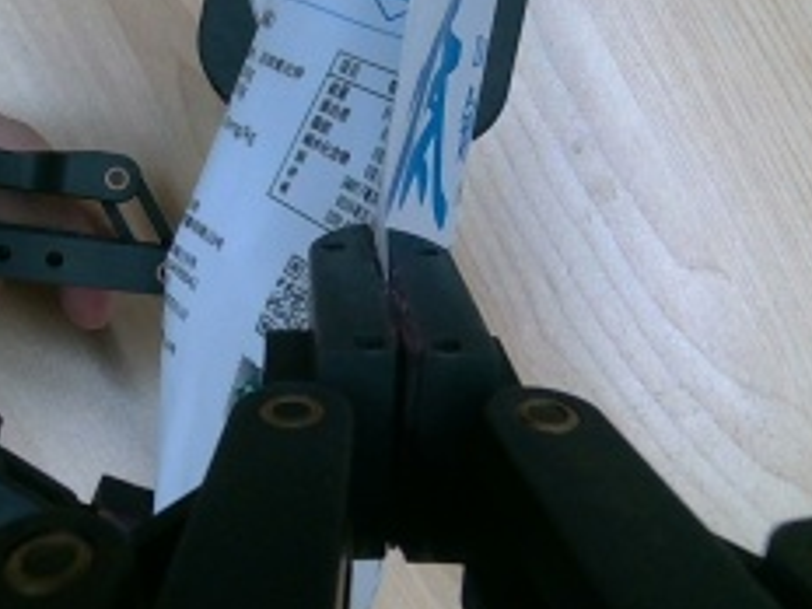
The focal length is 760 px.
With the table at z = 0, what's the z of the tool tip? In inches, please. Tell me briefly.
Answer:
To bring its tips level with the table, the hand must descend 5.8 inches.
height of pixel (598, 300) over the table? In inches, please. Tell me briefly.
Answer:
Measured up from the table, pixel (598, 300) is at 0.0 inches.
